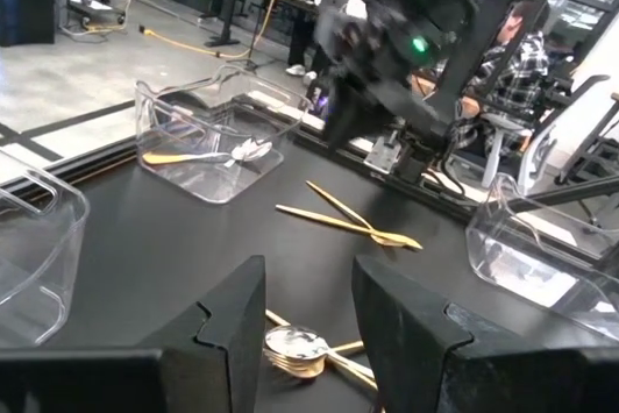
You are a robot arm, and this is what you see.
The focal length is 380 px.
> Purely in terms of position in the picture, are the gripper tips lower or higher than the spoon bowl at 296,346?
Higher.
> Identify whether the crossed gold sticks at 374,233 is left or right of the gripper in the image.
Right.
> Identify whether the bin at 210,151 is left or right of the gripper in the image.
Left.
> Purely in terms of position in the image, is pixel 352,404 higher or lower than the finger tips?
Lower.
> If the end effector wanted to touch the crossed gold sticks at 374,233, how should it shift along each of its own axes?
128 mm right / 164 mm down / 398 mm forward.
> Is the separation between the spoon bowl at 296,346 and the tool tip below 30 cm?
Yes.
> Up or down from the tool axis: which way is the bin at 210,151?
Down.
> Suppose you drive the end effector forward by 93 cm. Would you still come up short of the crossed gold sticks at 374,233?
No.
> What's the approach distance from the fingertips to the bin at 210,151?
389 mm.
